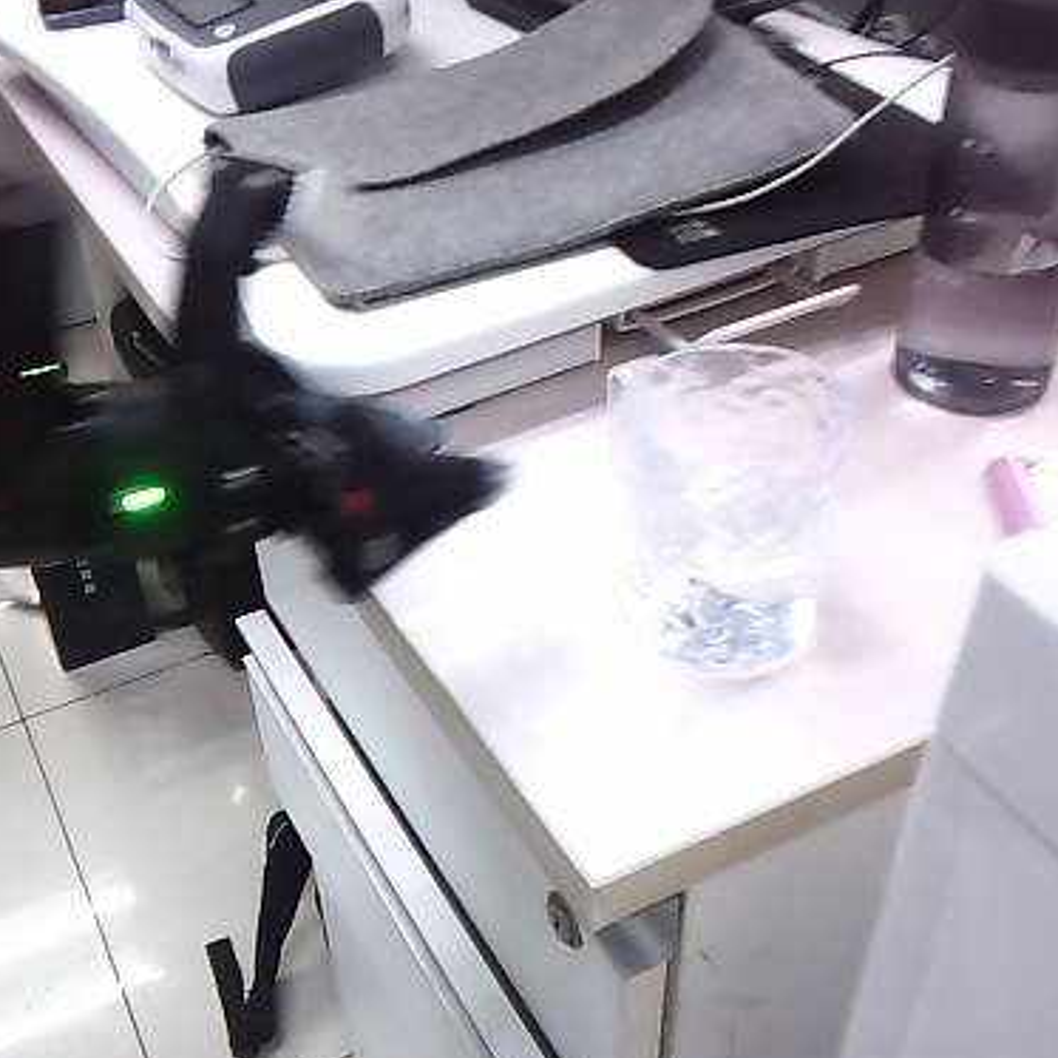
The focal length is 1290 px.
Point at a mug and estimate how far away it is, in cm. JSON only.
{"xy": [719, 506], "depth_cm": 43.4}
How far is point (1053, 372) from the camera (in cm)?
61.9
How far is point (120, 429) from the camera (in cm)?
39.1
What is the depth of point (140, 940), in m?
1.34
